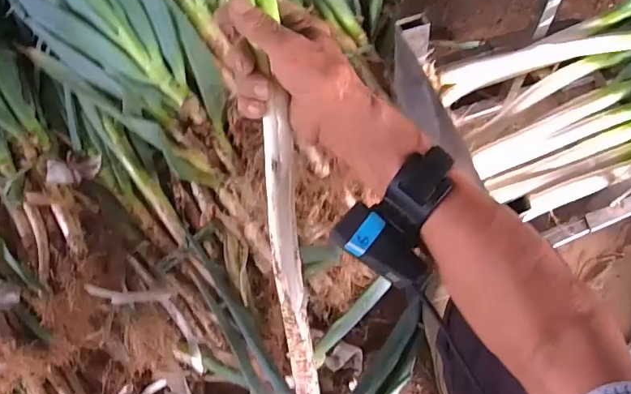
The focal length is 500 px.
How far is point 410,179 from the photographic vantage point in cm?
34.5

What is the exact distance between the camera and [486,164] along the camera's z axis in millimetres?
702

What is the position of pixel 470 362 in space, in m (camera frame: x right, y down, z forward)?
(0.131, 0.132, 0.383)

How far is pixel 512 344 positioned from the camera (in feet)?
1.02

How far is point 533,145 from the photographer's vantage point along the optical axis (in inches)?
27.37

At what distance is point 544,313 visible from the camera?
30.1 cm

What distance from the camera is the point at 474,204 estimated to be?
333 millimetres

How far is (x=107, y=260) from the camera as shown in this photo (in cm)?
75.0

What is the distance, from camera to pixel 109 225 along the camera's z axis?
76.6 cm

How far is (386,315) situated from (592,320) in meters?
0.55

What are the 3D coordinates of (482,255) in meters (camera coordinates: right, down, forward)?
(0.113, 0.037, 0.323)

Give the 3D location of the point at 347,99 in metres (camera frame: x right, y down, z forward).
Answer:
(0.024, -0.071, 0.357)

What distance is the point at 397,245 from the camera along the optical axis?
356 mm

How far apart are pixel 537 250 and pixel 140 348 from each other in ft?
2.06
